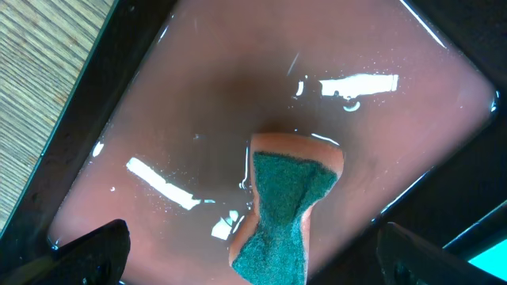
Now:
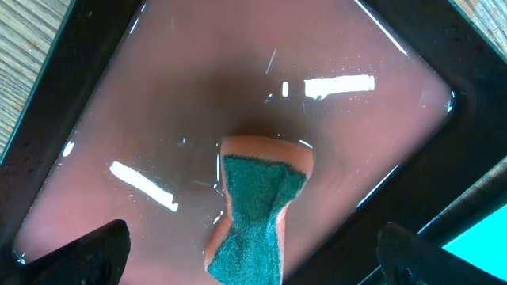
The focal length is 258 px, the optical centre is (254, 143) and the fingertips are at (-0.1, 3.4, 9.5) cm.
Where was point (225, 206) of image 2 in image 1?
[252, 202]
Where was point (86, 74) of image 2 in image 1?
[124, 68]
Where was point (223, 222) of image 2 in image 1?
[249, 219]
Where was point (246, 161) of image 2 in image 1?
[277, 158]
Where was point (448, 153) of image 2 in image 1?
[490, 156]
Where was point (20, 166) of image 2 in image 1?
[60, 156]
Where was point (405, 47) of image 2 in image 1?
[446, 42]
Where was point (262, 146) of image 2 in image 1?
[293, 143]
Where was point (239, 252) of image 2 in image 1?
[265, 249]
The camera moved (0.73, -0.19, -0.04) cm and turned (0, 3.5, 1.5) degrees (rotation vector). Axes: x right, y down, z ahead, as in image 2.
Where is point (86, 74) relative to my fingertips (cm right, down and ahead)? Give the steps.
Match in image 1: (124, 68)
Lens distortion: small
Without the rotation = (124, 68) rotated by (0, -3.5, -1.5) degrees = (102, 69)
Disparity in x = 102 - 86 = 16 px
Pixels from centre = 102 - 254 = -152 px
Depth = (focal length · move right - pixels from centre · move ahead) / disparity = (258 · 0.73 - (-152) · (-0.04)) / 16 = (188.34 - 6.08) / 16 = 182.26 / 16 = 11.4 cm
Right of the camera = (x - centre x) · depth / focal length = (86 - 254) · 11.4 / 258 = -7.4 cm
Down from the camera = (y - centre y) · depth / focal length = (74 - 143) · 11.4 / 258 = -3.0 cm
Offset = (right, down, depth) - fingertips = (-7.4, -3.0, 11.4) - (-0.1, 3.4, 9.5) = (-7.3, -6.4, 1.9) cm
Is that point where the fingertips would close? no
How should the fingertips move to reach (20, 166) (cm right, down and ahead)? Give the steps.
Match in image 1: (60, 156)
Lens distortion: small, but the parallax is too slight for a reliable depth
Estimated depth ≈ 12.5 cm
Right of the camera ≈ -11.5 cm
Down from the camera ≈ 1.1 cm
Offset = (right, down, depth) - fingertips = (-11.5, 1.1, 12.5) - (-0.1, 3.4, 9.5) = (-11.4, -2.3, 3.0) cm
Is that point where the fingertips would close? no
